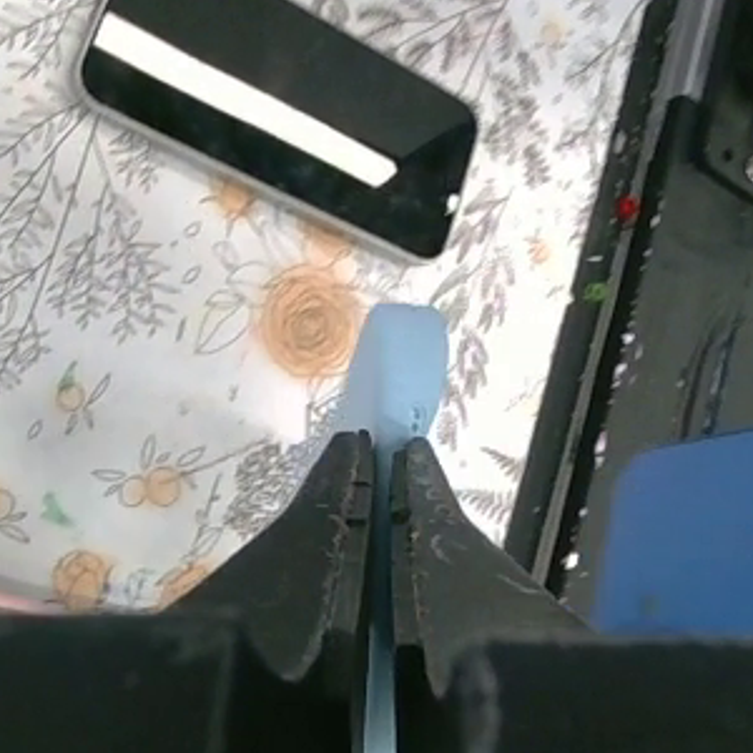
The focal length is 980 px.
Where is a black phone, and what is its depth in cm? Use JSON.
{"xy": [214, 61], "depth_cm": 33.3}
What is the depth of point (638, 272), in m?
0.439
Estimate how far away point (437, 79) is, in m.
0.391
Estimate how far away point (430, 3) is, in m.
0.392
